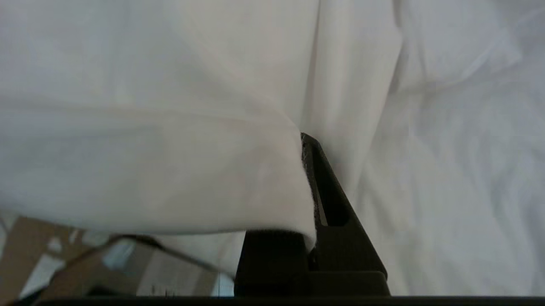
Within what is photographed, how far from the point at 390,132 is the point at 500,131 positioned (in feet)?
0.376

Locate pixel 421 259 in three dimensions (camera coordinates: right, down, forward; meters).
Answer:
(0.132, 0.093, 0.243)

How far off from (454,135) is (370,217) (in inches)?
5.01

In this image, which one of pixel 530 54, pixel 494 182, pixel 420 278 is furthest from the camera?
pixel 530 54

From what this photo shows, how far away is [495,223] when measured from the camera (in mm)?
254

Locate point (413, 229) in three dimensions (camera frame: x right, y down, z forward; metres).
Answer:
(0.127, 0.068, 0.248)

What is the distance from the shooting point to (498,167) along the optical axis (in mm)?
268

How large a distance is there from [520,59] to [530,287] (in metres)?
0.238

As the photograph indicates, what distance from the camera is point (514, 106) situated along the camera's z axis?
290 mm

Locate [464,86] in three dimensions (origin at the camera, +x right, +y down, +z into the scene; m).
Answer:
(0.208, -0.073, 0.296)

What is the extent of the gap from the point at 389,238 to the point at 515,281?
11.9 cm

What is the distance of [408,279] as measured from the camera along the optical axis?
241mm

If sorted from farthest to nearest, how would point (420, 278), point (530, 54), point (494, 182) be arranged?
1. point (530, 54)
2. point (494, 182)
3. point (420, 278)

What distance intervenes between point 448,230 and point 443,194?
33 mm

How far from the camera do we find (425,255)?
24.3 centimetres

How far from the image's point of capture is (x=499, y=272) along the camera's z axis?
245 millimetres

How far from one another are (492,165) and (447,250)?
0.099 m

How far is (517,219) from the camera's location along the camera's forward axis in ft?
0.839

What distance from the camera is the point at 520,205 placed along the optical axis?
0.259m

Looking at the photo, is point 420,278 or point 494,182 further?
point 494,182

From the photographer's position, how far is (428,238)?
247 mm

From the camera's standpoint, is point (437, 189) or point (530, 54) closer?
point (437, 189)

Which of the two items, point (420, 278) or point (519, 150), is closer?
point (420, 278)
